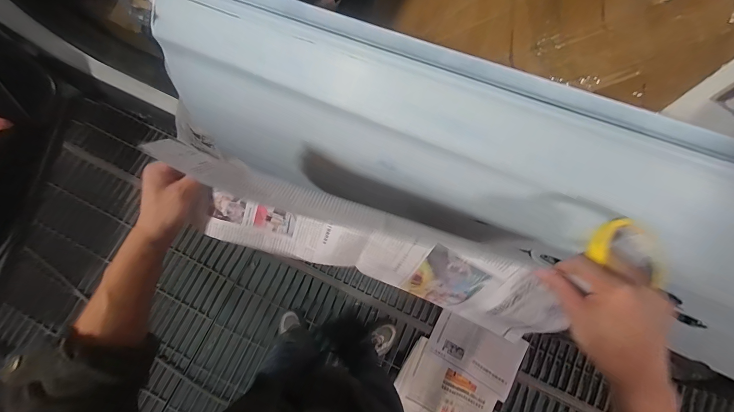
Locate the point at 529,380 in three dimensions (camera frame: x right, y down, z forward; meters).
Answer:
(0.682, 0.735, 1.338)

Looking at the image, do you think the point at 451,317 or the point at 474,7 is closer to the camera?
the point at 474,7

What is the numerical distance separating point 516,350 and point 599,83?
1164mm

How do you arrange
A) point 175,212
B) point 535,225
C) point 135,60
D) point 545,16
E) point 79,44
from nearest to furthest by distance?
point 175,212, point 535,225, point 545,16, point 79,44, point 135,60

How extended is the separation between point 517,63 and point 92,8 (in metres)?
1.648

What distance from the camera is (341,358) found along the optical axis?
1.385 m

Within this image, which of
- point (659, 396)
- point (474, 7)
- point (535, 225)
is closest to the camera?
point (659, 396)

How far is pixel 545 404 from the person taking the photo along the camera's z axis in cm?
130.5

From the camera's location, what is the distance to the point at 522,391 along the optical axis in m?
1.329

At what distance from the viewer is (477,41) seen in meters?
0.715

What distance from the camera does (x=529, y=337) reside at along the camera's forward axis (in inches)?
53.79

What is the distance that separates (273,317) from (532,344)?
114.0 centimetres

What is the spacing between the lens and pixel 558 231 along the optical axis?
0.478 meters

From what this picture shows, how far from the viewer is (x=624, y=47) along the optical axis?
52.9cm

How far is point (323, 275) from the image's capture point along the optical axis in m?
1.501

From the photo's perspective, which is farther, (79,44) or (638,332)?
(79,44)

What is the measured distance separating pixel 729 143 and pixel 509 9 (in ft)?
1.596

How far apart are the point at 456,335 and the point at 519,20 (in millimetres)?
1174

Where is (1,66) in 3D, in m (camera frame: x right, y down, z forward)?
(-1.150, -0.439, 1.002)

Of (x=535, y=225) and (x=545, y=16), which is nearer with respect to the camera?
(x=535, y=225)

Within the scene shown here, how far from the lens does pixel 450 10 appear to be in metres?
0.773

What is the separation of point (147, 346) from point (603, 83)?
2.623 ft

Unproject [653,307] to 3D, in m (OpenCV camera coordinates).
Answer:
(0.253, 0.090, 0.282)
